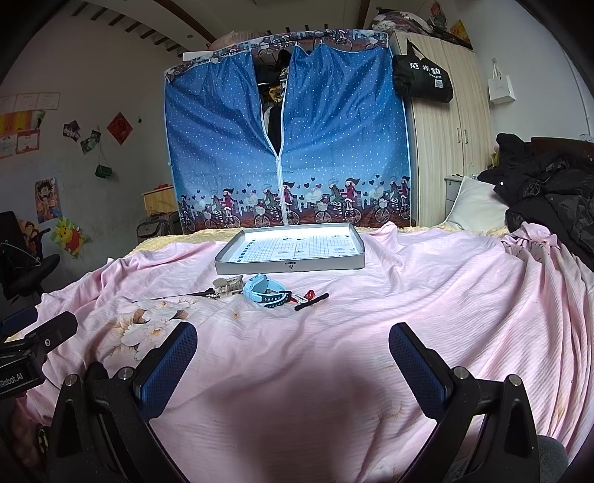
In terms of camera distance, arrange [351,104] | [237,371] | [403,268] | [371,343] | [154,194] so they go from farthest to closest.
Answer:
[154,194] → [351,104] → [403,268] → [371,343] → [237,371]

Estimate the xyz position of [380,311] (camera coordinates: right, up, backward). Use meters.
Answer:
(0.130, -0.078, -0.317)

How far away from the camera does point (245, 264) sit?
50.1 centimetres

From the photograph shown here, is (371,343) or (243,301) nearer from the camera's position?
(371,343)

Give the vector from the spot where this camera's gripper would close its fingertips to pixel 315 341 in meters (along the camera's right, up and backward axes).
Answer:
(0.026, -0.067, -0.142)

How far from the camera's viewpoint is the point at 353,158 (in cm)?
114.5

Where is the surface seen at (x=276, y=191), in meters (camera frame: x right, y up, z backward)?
(-0.100, 0.387, -1.277)

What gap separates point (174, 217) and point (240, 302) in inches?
57.47

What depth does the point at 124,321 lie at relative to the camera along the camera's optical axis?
270mm

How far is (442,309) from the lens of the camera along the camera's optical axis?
11.37 inches

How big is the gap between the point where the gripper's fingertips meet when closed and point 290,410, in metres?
0.12

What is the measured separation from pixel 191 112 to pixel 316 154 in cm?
89.1

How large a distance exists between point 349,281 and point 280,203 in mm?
974

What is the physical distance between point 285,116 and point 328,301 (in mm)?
1178

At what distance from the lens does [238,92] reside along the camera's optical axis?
1.08m

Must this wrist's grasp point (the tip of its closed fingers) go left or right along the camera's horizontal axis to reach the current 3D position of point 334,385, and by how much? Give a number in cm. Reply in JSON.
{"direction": "right", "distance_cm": 4.1}

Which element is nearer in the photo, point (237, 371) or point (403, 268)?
point (237, 371)

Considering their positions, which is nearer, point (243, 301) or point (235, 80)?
point (243, 301)

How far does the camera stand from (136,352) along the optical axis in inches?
9.41

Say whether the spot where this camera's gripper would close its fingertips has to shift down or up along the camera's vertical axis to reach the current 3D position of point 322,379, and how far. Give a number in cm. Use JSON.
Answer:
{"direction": "down", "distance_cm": 9.3}

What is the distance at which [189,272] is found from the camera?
50.6 centimetres

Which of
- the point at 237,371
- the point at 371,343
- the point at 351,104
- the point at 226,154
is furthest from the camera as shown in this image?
the point at 226,154

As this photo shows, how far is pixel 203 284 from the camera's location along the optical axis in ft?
1.53

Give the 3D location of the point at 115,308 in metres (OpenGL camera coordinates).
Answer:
(-0.305, -0.086, -0.296)

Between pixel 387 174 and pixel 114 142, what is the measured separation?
107.46 inches

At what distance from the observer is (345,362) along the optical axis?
0.24 meters

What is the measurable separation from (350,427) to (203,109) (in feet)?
5.29
